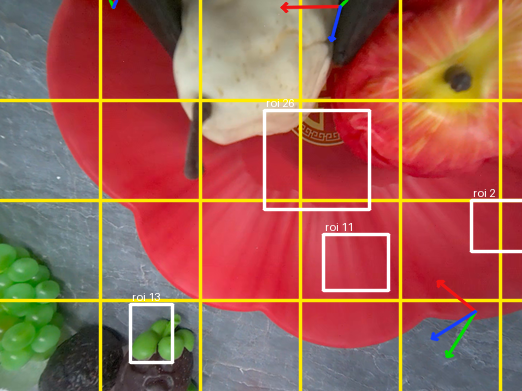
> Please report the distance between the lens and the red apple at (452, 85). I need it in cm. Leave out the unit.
6.9
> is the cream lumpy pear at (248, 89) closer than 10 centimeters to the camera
yes
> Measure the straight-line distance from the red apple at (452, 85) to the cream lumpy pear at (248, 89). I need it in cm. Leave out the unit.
6.1
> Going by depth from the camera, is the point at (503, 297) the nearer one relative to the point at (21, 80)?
yes
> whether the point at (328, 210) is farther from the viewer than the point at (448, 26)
yes
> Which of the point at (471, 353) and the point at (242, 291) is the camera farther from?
point at (471, 353)
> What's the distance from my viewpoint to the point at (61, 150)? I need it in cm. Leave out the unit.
18.0
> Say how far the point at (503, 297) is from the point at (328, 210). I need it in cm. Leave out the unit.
9.2
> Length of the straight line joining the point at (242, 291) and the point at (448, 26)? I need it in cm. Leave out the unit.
13.9
